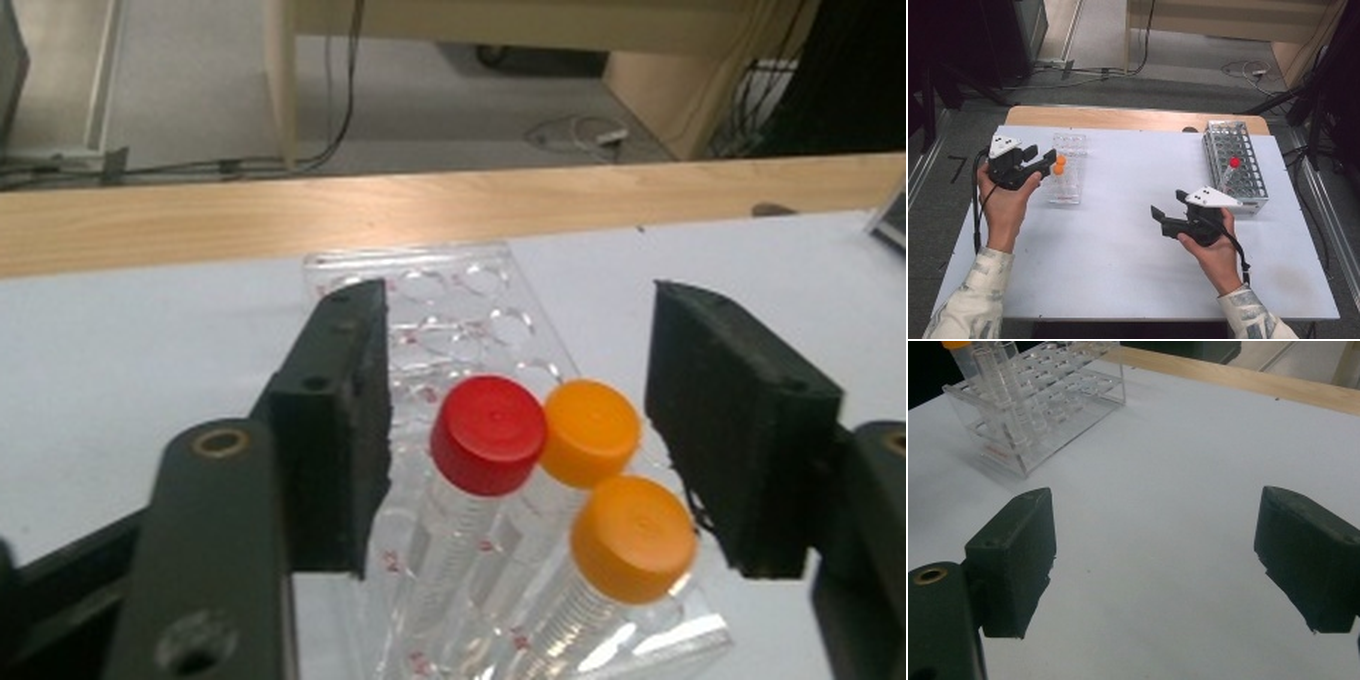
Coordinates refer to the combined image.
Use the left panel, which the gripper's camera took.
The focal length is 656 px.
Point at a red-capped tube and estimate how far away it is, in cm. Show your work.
Pixel: (489, 431)
Opposite edges: (470, 490), (507, 379)
Size in the image = √((507 - 470)² + (490 - 379)²) = 117 px
True size ≈ 2.2 cm
Depth = focal length · true size / size in the image = 656 · 2.2 / 117 = 12.3 cm
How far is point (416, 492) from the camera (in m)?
0.172
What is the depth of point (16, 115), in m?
1.571
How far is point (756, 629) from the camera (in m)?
0.233
